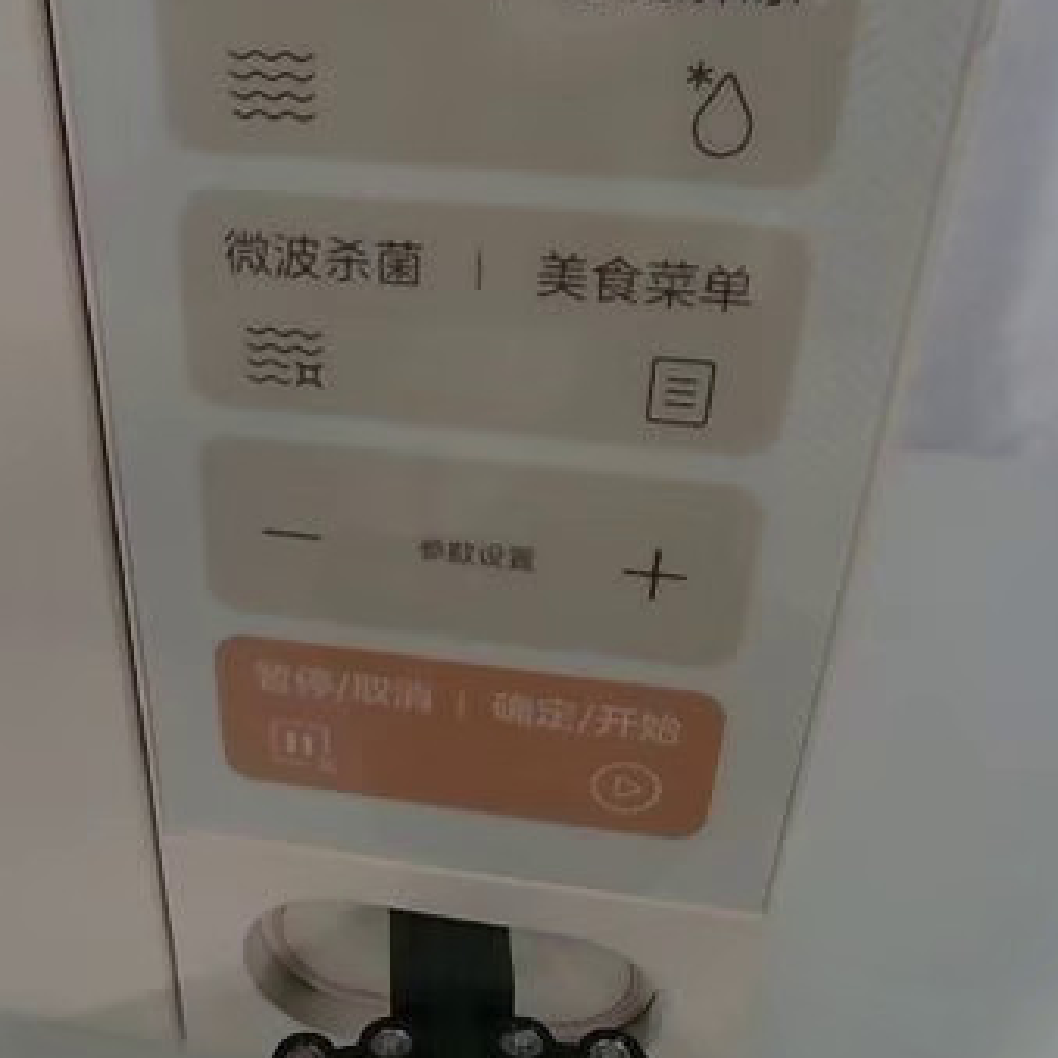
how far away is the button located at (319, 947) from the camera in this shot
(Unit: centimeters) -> 17.1cm, roughly.
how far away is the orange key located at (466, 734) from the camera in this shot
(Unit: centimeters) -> 14.3cm, roughly.
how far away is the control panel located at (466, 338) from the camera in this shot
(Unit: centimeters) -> 11.7cm, roughly.
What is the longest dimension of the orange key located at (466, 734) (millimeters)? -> Probably 58mm.
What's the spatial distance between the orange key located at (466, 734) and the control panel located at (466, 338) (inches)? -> I'd say 2.0in.
